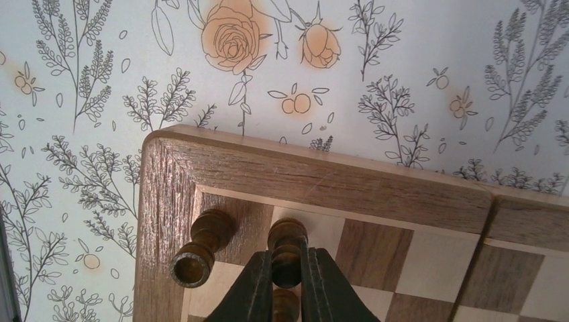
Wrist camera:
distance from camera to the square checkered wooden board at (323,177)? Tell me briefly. That's 116 millimeters.
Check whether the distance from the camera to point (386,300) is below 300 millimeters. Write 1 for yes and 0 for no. 1
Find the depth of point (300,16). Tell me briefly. The depth is 125 millimeters.
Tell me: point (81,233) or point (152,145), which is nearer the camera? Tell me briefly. point (152,145)
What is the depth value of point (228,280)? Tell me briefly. It's roughly 128 millimeters from the lens.
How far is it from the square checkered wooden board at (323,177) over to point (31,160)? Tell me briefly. approx 145 millimeters
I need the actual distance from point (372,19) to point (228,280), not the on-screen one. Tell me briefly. Close to 131 millimeters.
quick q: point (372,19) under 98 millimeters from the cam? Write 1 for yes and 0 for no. 0
